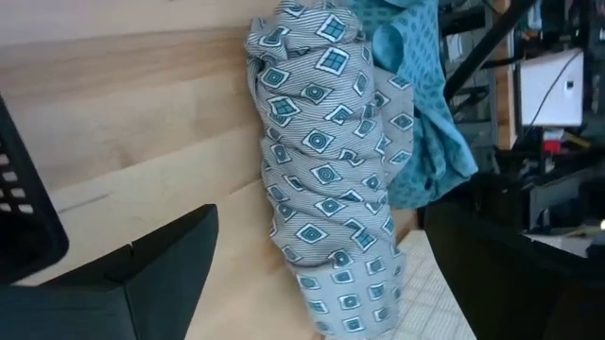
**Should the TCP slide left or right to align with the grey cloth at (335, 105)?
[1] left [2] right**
[2] right

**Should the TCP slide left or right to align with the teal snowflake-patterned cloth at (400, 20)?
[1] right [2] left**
[1] right

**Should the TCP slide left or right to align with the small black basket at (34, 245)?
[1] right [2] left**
[2] left

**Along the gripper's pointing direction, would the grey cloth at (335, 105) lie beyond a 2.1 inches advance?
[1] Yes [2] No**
[1] Yes

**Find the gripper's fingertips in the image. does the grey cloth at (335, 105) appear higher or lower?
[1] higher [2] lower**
[1] higher

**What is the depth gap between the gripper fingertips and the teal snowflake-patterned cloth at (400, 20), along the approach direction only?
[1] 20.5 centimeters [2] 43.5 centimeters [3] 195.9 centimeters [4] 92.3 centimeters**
[1] 20.5 centimeters

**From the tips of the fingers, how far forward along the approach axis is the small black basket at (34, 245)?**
0.7 centimeters

